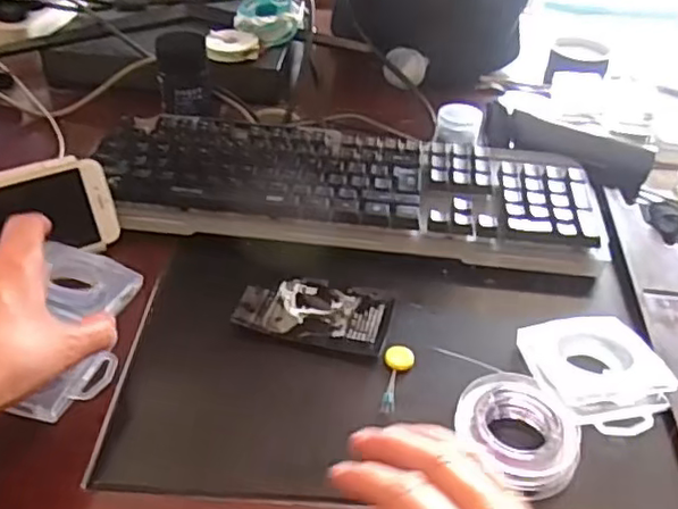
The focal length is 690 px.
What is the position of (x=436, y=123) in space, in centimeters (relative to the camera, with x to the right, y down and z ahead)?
(9.9, -13.3, 70.1)

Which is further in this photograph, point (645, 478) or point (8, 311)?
point (645, 478)

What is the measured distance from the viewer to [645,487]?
406 millimetres

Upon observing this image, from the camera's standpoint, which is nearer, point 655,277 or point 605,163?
point 655,277

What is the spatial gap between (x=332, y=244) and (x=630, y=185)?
293 mm

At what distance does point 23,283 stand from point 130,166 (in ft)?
0.729

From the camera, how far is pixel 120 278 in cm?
49.9

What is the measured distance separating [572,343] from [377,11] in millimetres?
481

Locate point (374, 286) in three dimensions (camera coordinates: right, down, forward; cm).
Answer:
(2.6, 2.4, 51.8)

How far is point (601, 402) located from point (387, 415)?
13.4 centimetres

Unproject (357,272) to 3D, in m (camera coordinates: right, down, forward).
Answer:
(0.014, 0.013, 0.526)

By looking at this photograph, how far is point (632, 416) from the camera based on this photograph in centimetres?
43.3

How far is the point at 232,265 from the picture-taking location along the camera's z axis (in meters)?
0.521

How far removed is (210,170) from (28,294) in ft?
0.755

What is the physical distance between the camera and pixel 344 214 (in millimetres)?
553

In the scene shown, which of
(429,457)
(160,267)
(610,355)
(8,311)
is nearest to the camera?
(429,457)

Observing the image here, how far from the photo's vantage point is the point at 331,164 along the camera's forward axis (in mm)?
597

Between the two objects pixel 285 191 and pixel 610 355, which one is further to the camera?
pixel 285 191

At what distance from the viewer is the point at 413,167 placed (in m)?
0.597

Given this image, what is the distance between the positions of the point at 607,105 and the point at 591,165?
0.267ft

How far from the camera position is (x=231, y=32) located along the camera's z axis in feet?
2.463

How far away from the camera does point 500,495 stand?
30.3 cm

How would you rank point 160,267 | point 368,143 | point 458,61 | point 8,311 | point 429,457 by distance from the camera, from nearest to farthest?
point 429,457 < point 8,311 < point 160,267 < point 368,143 < point 458,61
